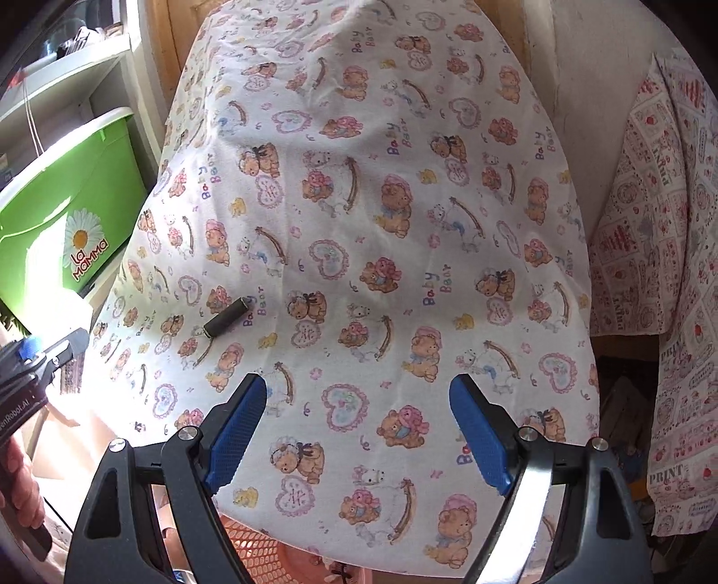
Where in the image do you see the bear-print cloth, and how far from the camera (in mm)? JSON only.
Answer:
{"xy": [382, 179], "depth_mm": 185}

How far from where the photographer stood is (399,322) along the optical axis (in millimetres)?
226

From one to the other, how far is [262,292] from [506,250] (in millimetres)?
222

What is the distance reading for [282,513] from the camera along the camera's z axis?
131 mm

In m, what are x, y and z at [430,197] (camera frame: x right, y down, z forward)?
(0.055, -0.081, 0.196)

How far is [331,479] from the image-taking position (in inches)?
5.80

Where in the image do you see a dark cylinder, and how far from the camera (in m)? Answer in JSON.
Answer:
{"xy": [226, 316], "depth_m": 0.244}

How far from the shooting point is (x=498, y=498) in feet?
0.394

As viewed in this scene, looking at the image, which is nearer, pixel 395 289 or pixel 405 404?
pixel 405 404

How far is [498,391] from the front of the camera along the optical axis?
171 millimetres

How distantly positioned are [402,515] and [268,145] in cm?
26.6

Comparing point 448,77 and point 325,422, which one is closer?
point 325,422

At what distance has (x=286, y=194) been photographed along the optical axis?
198 mm

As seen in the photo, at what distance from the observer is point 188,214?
0.217 meters

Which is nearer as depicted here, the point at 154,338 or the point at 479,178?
the point at 479,178

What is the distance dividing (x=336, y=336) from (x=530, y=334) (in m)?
0.164

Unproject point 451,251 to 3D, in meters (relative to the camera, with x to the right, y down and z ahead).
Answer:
(0.071, -0.039, 0.201)

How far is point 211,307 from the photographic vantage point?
263 mm

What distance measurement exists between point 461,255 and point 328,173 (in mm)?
118
